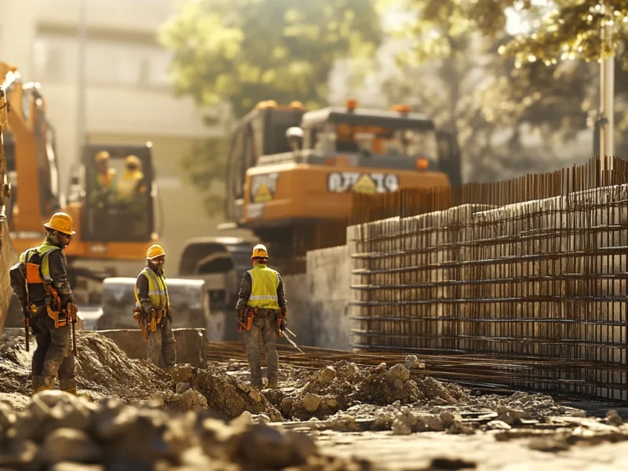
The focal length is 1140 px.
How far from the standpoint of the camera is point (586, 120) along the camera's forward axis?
3781 cm

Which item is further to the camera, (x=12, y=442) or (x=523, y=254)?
(x=523, y=254)

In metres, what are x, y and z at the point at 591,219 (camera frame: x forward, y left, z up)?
(11.33, -2.75, 0.16)

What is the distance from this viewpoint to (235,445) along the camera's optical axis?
5.97 meters

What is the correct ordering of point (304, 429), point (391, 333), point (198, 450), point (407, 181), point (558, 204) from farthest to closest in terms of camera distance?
point (407, 181) > point (391, 333) > point (558, 204) > point (304, 429) > point (198, 450)

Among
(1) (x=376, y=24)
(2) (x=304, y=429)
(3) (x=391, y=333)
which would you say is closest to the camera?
(2) (x=304, y=429)

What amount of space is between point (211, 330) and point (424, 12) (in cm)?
702

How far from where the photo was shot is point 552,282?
11875mm

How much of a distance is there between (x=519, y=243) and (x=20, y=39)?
1660 inches

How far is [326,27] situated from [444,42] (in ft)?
54.1

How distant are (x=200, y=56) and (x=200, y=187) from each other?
5.47 meters

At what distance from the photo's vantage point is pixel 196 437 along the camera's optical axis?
231 inches

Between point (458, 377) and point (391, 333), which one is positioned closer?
point (458, 377)

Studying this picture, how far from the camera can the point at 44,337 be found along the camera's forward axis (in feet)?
35.4

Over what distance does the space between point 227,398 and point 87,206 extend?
11.9m

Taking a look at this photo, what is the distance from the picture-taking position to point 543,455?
7.12 meters

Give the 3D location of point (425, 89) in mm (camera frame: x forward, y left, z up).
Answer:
(48219, -4712, 6167)

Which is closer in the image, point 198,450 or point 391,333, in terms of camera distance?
point 198,450

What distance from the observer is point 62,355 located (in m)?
10.7

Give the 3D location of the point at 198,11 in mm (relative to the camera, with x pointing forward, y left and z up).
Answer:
(40000, 4018, 7831)

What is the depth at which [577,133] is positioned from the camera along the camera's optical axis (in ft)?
132

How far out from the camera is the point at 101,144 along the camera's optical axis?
76.6 feet

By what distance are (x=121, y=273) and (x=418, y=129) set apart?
7214mm
